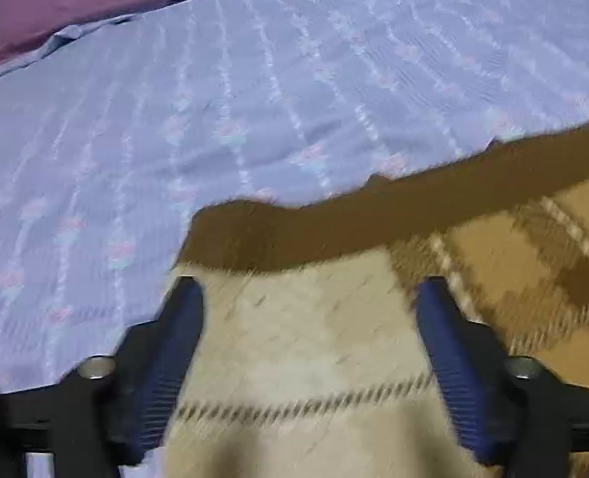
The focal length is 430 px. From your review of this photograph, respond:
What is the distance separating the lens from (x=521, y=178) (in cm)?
26.2

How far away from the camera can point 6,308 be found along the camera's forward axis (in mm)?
286

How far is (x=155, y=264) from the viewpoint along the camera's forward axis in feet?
0.953

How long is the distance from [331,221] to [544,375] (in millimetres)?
200

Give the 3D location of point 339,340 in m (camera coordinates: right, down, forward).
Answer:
(0.022, 0.052, 0.213)

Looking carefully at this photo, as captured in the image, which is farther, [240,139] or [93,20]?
[93,20]

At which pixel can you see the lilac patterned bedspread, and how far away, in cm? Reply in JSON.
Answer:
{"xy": [246, 94], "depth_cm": 42.0}

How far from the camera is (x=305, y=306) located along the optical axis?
22.9 cm

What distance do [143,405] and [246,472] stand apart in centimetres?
12.2

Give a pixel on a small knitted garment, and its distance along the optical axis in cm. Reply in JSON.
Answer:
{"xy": [580, 262], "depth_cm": 20.7}

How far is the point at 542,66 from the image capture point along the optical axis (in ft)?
1.227

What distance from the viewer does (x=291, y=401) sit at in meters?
0.196

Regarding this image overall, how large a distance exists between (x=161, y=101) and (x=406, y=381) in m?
0.400

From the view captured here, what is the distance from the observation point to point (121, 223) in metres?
0.327

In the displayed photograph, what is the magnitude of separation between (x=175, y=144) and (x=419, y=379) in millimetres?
300

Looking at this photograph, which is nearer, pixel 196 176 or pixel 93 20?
pixel 196 176

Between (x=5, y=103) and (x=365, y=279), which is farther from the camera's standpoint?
(x=5, y=103)

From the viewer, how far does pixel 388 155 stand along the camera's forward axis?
0.320 meters

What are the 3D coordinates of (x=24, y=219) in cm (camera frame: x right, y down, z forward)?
(-26.4, -1.0, 36.1)
